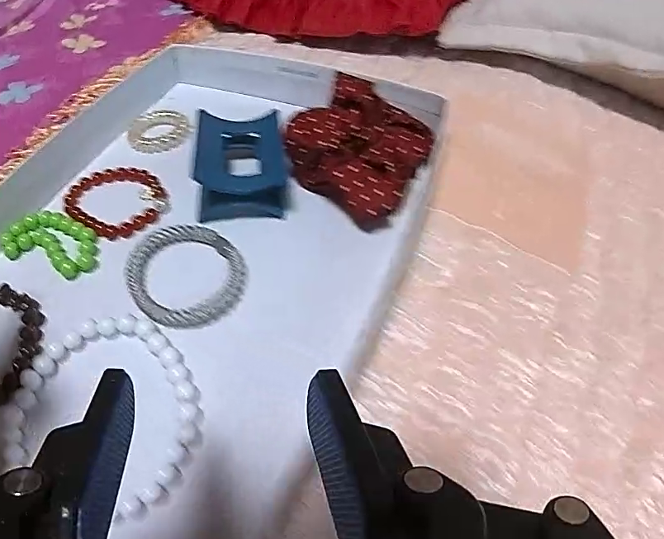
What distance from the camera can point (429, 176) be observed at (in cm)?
25.7

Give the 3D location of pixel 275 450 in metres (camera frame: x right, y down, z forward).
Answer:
(-0.020, 0.071, 0.192)

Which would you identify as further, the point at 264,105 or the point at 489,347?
the point at 264,105

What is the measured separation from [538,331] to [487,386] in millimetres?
44

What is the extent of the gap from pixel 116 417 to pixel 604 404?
216mm

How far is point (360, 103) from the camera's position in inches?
11.32

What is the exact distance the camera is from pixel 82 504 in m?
0.07

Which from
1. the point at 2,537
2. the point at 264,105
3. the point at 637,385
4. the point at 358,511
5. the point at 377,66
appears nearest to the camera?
the point at 2,537

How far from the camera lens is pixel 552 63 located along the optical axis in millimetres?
377

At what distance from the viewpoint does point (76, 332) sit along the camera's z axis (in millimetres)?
213

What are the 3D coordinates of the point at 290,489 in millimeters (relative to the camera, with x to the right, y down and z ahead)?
(-13, 85, 184)

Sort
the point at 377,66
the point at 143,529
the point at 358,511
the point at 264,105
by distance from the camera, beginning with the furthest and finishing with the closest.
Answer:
the point at 377,66, the point at 264,105, the point at 143,529, the point at 358,511

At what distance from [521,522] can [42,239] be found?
0.26 meters

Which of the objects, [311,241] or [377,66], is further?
[377,66]

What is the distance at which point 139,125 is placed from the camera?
0.32 metres

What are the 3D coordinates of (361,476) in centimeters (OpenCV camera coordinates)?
(0.7, 3.7, 8.7)

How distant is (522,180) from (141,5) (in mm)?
443

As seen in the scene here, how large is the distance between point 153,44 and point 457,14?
0.915ft

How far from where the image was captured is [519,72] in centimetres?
39.3

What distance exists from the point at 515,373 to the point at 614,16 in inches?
12.27

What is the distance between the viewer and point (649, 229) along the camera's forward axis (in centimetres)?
28.9

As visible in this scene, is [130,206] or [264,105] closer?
[130,206]

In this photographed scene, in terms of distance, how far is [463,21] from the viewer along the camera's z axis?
1.261 ft
